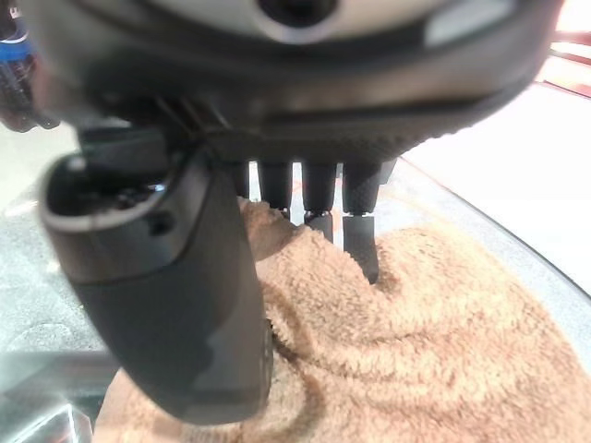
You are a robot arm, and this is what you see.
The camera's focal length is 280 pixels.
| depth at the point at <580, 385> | 85 mm. |
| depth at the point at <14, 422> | 124 mm. |
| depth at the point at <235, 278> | 59 mm. |
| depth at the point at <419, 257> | 91 mm. |
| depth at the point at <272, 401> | 77 mm. |
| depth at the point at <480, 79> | 48 mm. |
